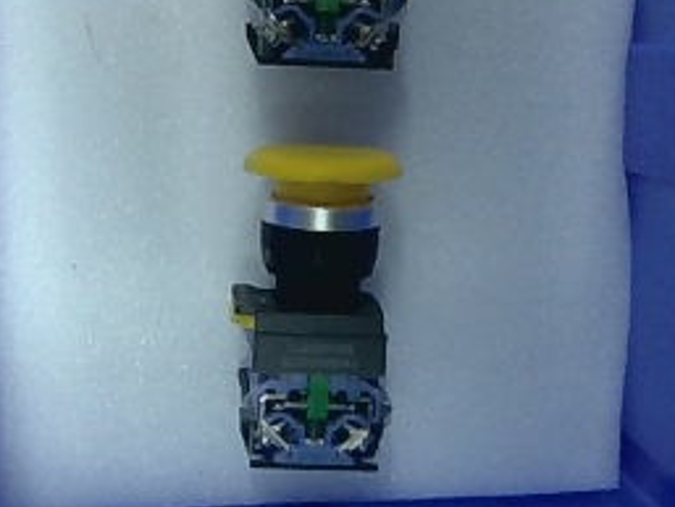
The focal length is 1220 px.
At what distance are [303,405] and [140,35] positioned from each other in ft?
0.34

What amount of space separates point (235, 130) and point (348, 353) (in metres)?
0.07

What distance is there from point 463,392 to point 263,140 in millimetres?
86

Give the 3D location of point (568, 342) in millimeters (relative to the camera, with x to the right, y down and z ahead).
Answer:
(62, 24, 331)

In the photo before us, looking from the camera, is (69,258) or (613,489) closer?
(69,258)

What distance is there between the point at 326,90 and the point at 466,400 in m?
0.09

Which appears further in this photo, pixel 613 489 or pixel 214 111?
pixel 613 489

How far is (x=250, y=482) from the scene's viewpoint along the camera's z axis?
0.33m

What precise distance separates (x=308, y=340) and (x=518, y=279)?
6.6cm

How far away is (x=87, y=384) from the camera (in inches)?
12.62

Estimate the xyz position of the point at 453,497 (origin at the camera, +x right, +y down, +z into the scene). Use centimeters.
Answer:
(3.1, 6.7, 33.5)

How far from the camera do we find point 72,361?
1.048 feet

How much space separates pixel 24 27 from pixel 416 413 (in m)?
0.14

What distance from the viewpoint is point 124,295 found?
318mm

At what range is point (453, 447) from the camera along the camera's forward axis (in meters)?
0.33

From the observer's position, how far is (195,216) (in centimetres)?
31.7

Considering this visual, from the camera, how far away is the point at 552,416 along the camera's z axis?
33.3 centimetres

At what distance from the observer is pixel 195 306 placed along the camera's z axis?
1.051ft

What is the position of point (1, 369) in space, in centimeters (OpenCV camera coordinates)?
(-8.9, 3.1, 31.8)

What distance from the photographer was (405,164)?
319mm
